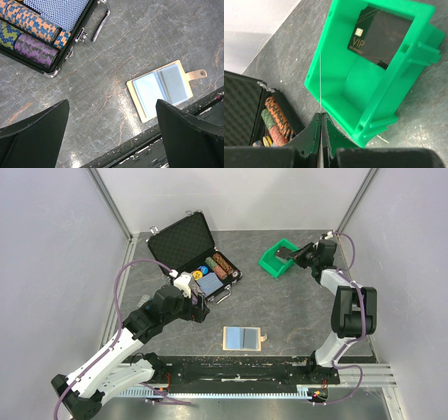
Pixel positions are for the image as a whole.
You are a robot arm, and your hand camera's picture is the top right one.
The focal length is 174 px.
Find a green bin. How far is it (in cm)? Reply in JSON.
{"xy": [370, 107], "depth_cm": 17.5}
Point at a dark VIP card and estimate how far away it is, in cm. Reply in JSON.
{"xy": [380, 35], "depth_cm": 20.6}
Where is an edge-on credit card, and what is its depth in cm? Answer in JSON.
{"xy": [320, 79], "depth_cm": 26.3}
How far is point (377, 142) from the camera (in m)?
0.260
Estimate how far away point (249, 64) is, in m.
0.709
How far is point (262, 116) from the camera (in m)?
0.487
